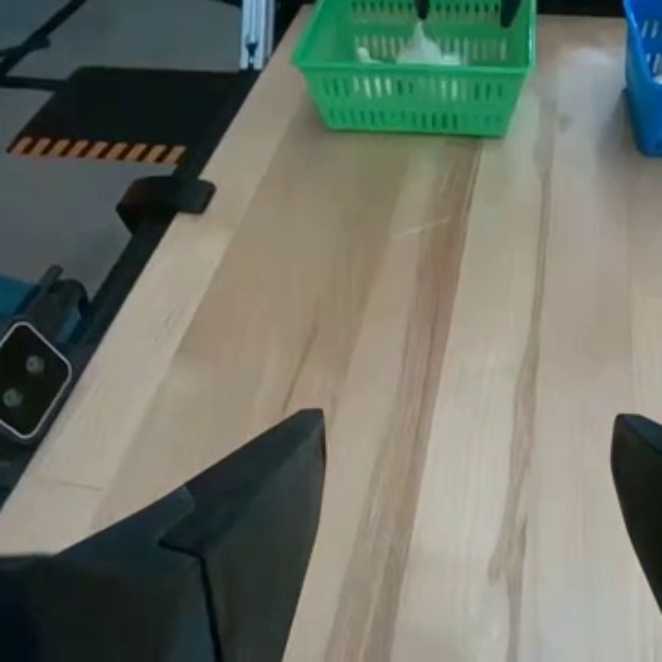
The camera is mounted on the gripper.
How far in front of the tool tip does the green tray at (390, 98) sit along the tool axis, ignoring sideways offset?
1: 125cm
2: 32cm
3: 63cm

2: 32cm

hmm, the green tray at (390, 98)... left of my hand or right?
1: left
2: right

1: left

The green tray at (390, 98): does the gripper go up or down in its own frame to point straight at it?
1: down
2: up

2: up

